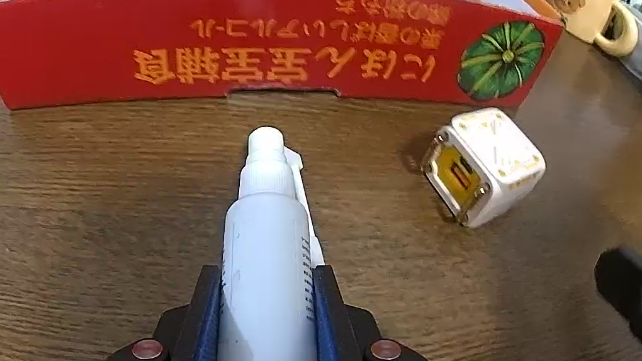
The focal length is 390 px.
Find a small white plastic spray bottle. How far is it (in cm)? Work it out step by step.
Pixel: (269, 243)
Opposite edges: (223, 259), (322, 263)
Apparent size = √((322 - 223)² + (263 - 259)²) = 99 px
Actual size ≈ 2.9 cm
Depth = focal length × actual size / apparent size = 390 × 2.9 / 99 = 11.4 cm
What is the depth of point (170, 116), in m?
0.187
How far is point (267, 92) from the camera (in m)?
0.202
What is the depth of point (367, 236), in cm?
14.9
